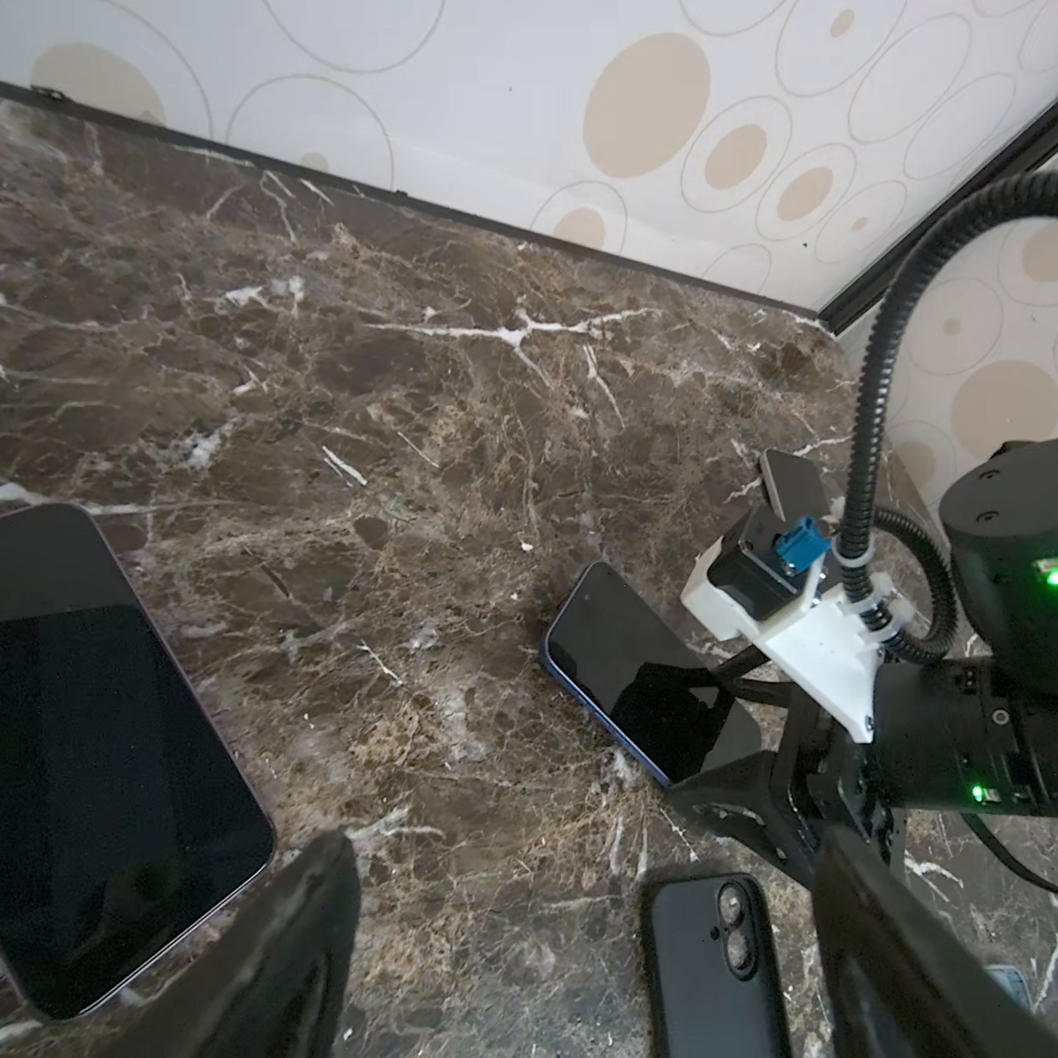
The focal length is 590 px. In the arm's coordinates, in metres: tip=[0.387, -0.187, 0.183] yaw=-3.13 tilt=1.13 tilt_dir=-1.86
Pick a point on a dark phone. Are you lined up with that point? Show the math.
Dark phone: pixel (70, 777)
Going straight down, the gripper lands at: (320, 915)
Gap right in the image ≈ -0.087 m
Gap up in the image ≈ 0.034 m
Image right, in the arm's axes = (cos(yaw), sin(yaw)) = (cos(-3.13), sin(-3.13)) = (-1.000, -0.012)
Image up, in the arm's axes = (-sin(yaw), cos(yaw)) = (0.012, -1.000)
Move = gap right * image right + gap up * image up = -0.087 * (-1.000, -0.012) + 0.034 * (0.012, -1.000) = (0.087, -0.033) m
Target = tip + move = (0.387, -0.187) + (0.087, -0.033) = (0.474, -0.220) m
Distance to move = sqrt(0.087^2 + (-0.033)^2) = 0.093 m
Lined up (within 0.02 m)? 0.093 >= 0.02, so no
